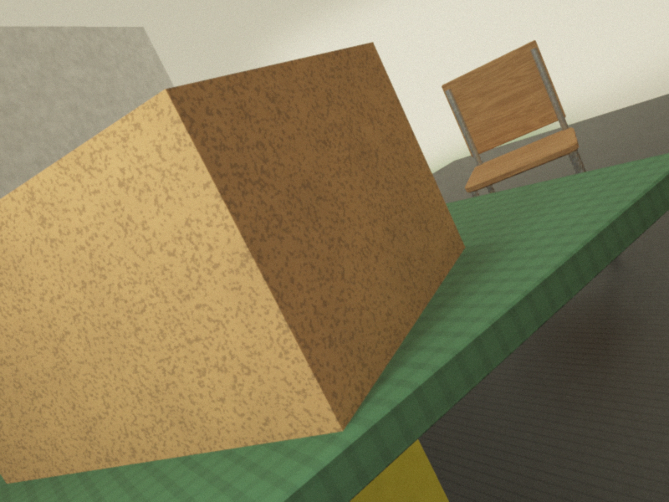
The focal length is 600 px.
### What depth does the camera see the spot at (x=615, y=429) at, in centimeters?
136.3 centimeters

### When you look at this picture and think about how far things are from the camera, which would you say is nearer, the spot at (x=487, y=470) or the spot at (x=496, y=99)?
the spot at (x=487, y=470)

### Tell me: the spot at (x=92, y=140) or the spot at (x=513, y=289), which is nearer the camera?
the spot at (x=92, y=140)

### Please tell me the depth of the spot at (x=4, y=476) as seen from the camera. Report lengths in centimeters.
57.1 centimeters

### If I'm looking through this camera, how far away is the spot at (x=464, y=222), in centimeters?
70.6 centimeters

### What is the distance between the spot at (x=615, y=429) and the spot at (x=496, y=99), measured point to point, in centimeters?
161.0 centimeters

